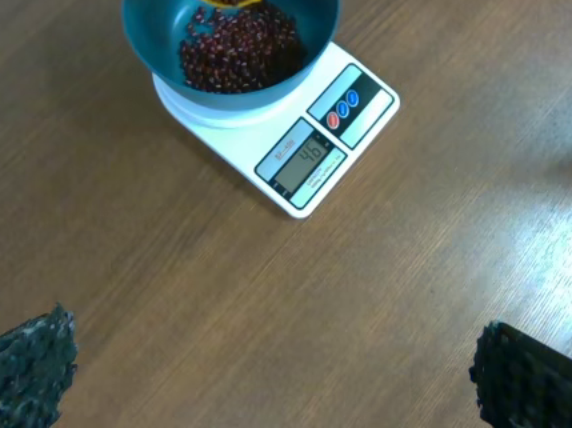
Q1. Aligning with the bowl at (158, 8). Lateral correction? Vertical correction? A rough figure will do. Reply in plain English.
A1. 11 centimetres to the left and 5 centimetres up in the gripper's own frame.

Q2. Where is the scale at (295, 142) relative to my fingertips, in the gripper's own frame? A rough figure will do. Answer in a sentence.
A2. The hand-frame displacement from the fingertips to the scale at (295, 142) is 1 centimetre to the right, 6 centimetres down and 30 centimetres forward.

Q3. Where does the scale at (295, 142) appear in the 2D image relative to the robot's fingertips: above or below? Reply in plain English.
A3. The scale at (295, 142) appears above the robot's fingertips in the 2D image.

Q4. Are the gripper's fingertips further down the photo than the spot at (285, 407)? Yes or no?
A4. No.

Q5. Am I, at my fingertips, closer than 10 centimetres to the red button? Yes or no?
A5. no

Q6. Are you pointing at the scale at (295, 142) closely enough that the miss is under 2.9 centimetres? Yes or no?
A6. no

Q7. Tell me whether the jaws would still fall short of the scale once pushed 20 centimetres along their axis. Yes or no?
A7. yes

